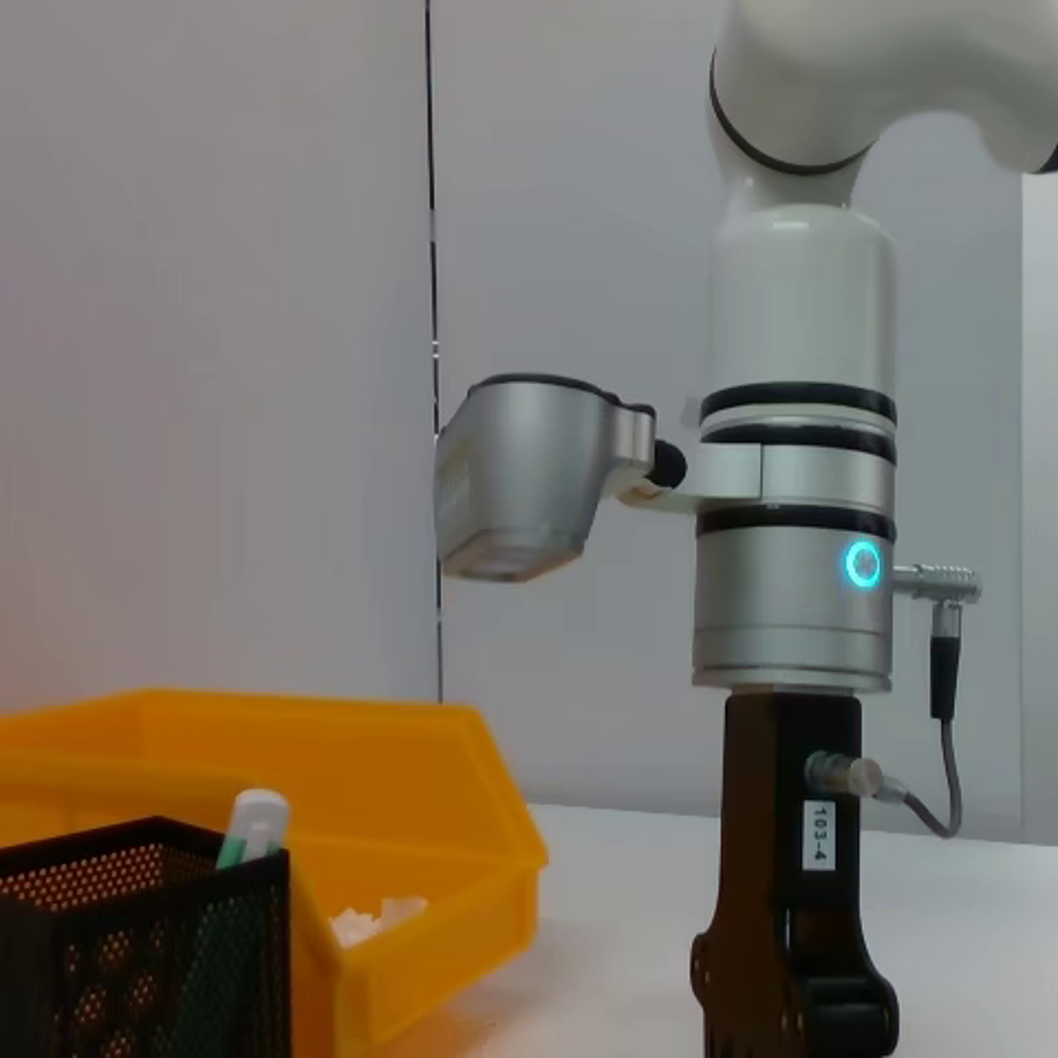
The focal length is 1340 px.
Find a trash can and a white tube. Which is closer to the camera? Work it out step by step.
Trash can: pixel (331, 818), depth ≈ 59.1 cm
White tube: pixel (254, 823), depth ≈ 38.6 cm
Compare the depths: 38.6 < 59.1
Answer: white tube
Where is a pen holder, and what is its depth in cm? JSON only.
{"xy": [131, 951], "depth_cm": 35.3}
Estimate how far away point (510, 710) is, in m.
0.921
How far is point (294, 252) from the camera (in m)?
0.785
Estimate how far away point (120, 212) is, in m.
0.660
